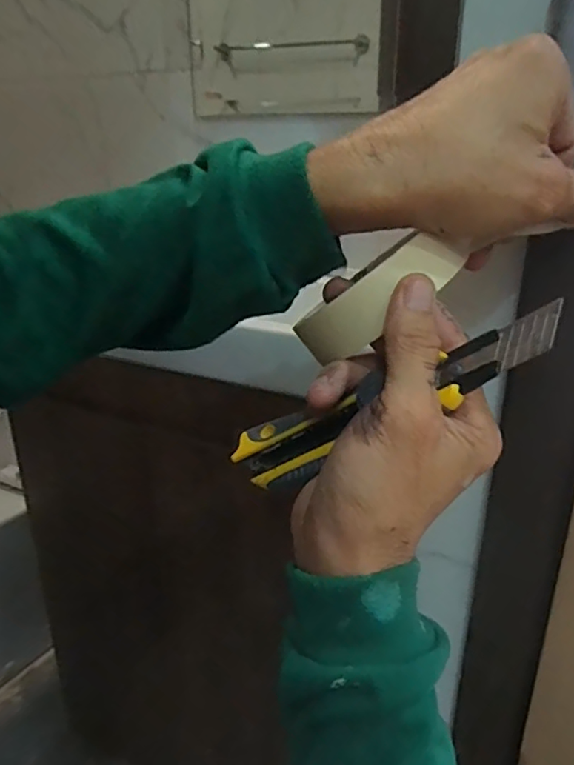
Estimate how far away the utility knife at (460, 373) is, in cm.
25.4
